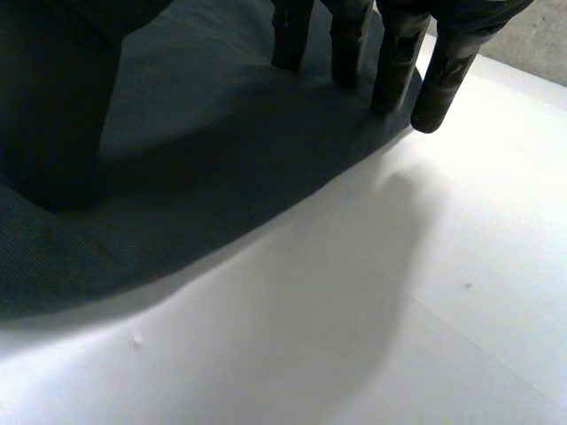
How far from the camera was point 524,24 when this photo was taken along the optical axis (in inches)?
18.74
